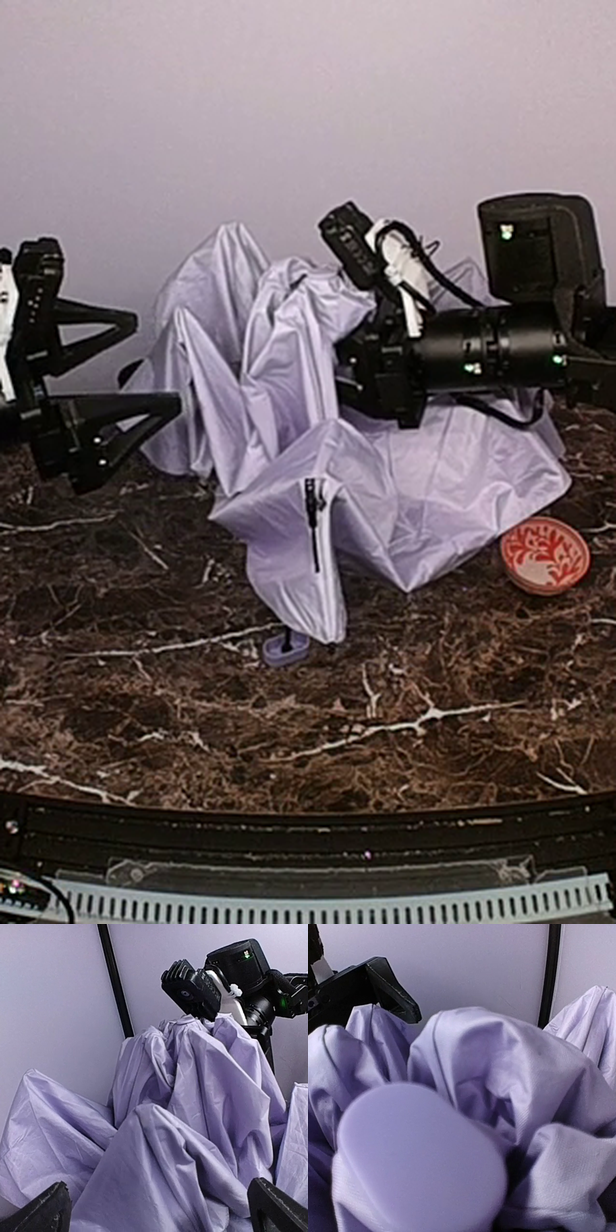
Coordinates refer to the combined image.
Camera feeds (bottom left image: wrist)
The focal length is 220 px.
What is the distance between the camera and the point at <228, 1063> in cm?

16.8

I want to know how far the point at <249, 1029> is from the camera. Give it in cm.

19.6

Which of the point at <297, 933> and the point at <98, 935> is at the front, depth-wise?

point at <297, 933>

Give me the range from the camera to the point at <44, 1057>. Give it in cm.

62.7

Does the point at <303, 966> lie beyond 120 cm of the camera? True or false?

false

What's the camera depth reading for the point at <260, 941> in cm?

54.8

